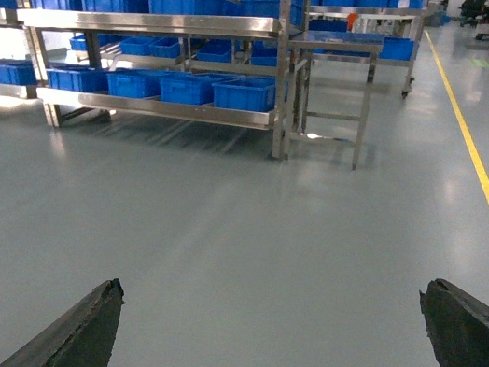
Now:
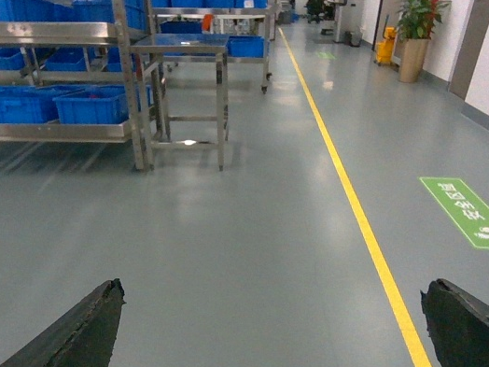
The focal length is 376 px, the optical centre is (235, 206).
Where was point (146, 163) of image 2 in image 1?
[281, 153]
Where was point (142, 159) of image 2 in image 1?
[279, 148]
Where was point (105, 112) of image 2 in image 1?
[255, 100]
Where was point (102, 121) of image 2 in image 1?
[250, 108]
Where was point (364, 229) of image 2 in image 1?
out of view
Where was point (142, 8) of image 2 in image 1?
[300, 6]
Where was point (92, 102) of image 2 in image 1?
[245, 90]
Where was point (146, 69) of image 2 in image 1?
[298, 64]
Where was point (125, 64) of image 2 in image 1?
[280, 58]
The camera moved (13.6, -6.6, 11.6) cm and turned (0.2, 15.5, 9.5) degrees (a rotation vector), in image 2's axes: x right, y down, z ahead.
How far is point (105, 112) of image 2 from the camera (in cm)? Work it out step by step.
In image 1: (255, 100)
Lens distortion: small
With the camera's turn undone = (255, 100) rotated by (-0.2, -15.5, -9.5) degrees = (134, 105)
Disparity in x = 134 - 105 = 29 px
Pixels from centre = 134 - 235 = -101 px
Depth = (focal length * move right - pixels from centre * move ahead) / disparity = (376 * 13.6 - (-101) * 11.6) / 29 = (5113.6 - (-1171.6)) / 29 = 6285.2 / 29 = 216.7 cm
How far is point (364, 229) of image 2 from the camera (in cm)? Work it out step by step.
In image 1: out of view, so can't triangulate
Depth: about 187.2 cm
